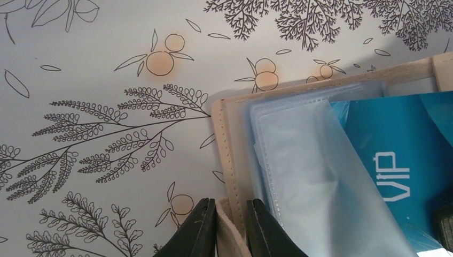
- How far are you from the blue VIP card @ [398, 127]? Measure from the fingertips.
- 7.5 cm
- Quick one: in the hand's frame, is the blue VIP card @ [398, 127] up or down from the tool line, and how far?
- up 3.3 cm
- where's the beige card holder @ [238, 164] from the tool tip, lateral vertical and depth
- right 0.3 cm / up 1.5 cm / forward 1.2 cm
